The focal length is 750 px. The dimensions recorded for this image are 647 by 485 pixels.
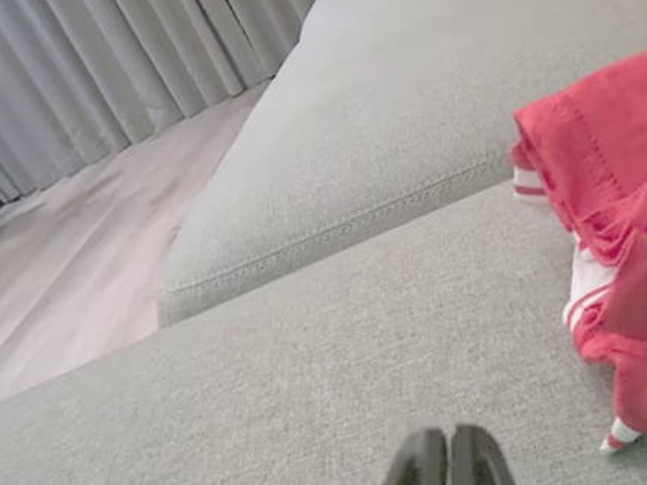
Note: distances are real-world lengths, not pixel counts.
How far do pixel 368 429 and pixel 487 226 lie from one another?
0.145 m

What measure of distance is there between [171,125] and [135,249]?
1789mm

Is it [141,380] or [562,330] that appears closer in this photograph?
[562,330]

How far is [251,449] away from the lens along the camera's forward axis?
27.1 cm

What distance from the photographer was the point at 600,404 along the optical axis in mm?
205

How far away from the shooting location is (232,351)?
0.360 metres

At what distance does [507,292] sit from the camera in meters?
0.286

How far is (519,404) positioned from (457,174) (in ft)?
1.234

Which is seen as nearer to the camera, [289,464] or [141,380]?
[289,464]

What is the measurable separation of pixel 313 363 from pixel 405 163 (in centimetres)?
33.3

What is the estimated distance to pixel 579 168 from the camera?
0.229 meters

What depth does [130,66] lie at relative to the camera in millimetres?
3864

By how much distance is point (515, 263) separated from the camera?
1.004 feet

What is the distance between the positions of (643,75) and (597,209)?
4.3cm

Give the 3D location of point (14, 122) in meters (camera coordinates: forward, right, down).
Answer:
(4.012, -1.456, -0.543)

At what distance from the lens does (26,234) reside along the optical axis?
125.54 inches

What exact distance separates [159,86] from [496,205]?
3.663 m

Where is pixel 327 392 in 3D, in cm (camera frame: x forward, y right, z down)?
(27.9, 0.1, 5.6)

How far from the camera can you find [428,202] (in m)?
0.589

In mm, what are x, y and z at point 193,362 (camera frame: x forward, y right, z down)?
(373, -63, 58)
